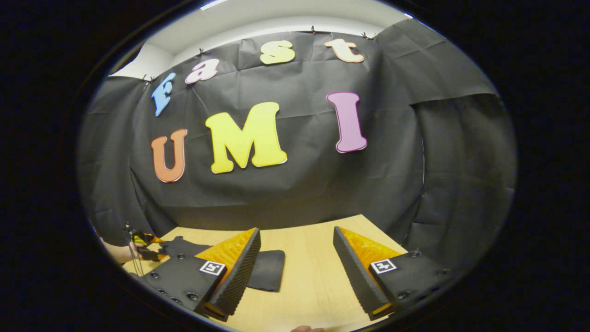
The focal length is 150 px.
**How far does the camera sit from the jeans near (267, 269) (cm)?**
It's roughly 35.8 centimeters from the lens.

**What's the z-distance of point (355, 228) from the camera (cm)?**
56.2 centimeters or so.

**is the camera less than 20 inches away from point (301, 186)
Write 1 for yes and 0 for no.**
0

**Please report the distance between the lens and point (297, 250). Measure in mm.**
Roughly 472 millimeters.

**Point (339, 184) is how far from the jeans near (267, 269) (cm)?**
Somewhere around 49.5 centimeters.

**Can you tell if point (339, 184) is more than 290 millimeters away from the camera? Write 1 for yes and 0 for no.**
1

